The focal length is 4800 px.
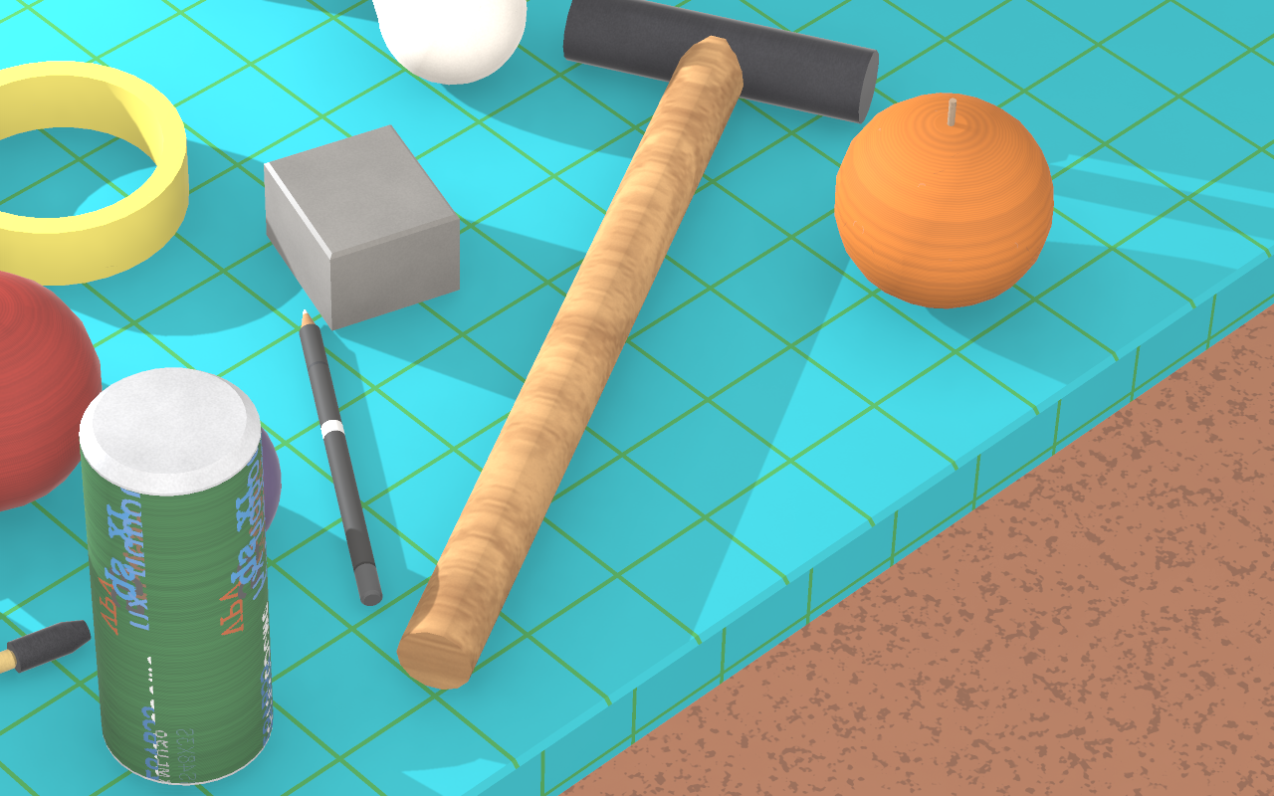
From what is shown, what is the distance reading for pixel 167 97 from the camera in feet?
5.629

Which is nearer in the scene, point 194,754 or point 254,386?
point 194,754

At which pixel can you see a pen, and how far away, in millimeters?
[339,463], 1572 millimeters

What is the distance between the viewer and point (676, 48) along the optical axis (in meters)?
1.709

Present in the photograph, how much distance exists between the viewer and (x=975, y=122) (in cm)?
161.1

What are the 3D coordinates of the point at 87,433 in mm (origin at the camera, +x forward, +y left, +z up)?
(1400, 160, -10)

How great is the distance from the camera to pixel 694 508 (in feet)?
5.154

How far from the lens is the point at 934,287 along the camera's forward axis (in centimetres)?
161.1

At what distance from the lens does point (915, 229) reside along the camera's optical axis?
5.247ft

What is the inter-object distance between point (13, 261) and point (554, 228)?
187 millimetres

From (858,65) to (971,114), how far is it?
0.093 meters

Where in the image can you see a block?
(362, 227)

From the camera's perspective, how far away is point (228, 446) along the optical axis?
1.395 meters

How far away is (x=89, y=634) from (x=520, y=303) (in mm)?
212

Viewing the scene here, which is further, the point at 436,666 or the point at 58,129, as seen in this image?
the point at 58,129

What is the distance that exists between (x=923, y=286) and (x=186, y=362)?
0.817 ft

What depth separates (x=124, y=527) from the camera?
1.400 meters

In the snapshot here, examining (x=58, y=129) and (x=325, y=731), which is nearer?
(x=325, y=731)

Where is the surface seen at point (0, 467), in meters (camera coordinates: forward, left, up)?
(1.519, 0.201, -0.022)
